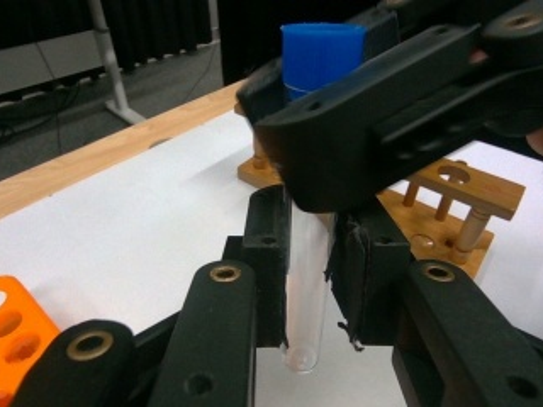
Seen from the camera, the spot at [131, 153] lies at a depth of 18.4 inches.
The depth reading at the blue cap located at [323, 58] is 2.6 inches.
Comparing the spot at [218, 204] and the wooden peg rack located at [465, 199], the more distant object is the spot at [218, 204].
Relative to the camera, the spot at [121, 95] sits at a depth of 67.9 inches.
